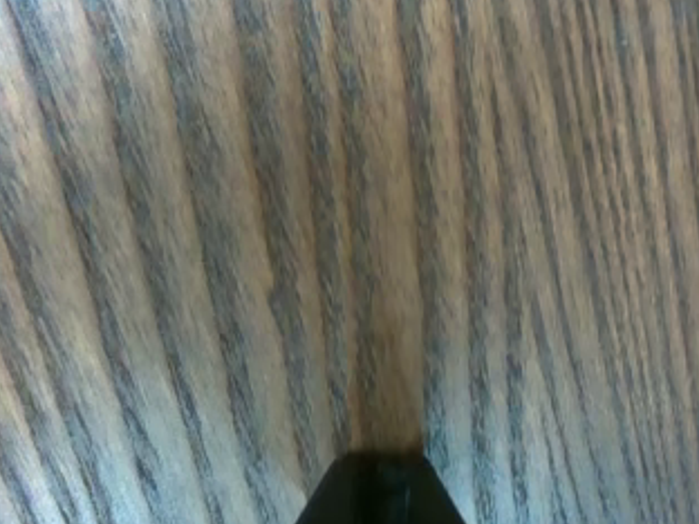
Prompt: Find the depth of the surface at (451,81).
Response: 8 centimeters

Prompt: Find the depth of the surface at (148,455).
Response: 10 centimeters

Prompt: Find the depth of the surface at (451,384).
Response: 9 centimeters

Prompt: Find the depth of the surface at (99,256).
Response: 8 centimeters

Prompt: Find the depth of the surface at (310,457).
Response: 10 centimeters

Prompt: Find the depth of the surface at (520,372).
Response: 9 centimeters

